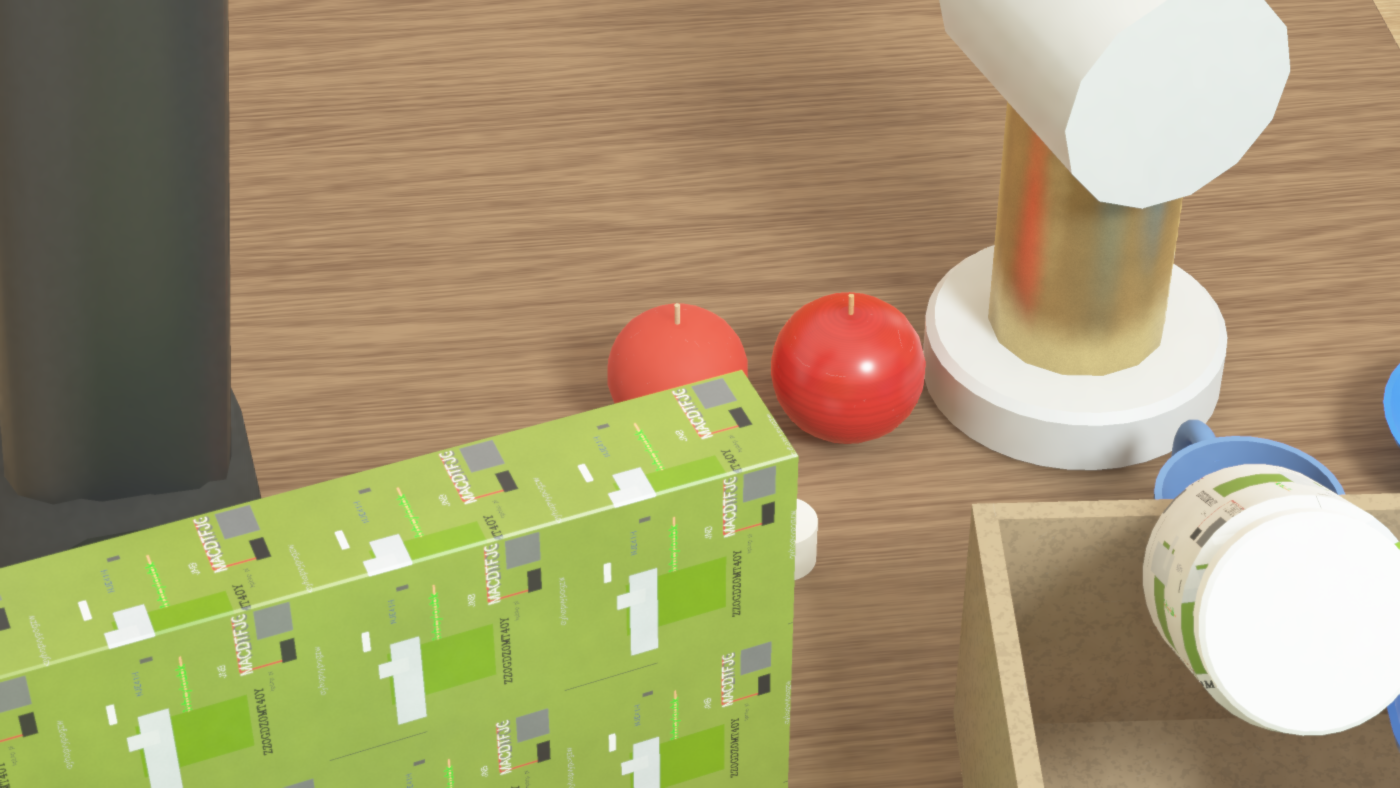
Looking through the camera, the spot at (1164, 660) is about 1128 mm away.
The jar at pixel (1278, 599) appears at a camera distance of 959 mm.
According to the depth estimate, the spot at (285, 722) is 961 mm from the camera.
